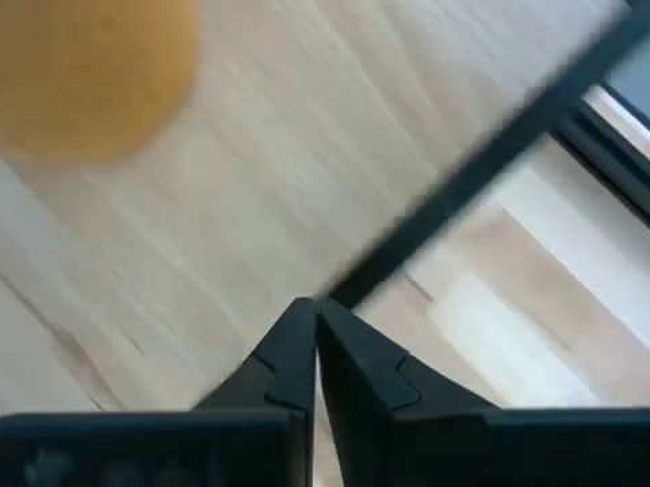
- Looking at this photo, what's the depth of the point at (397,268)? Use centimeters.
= 12.4
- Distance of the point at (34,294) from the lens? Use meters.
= 0.314
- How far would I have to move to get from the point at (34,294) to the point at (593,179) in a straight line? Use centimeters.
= 39.9
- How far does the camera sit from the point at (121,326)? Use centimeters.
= 31.2
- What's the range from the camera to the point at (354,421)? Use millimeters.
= 79
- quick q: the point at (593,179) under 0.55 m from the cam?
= Yes.
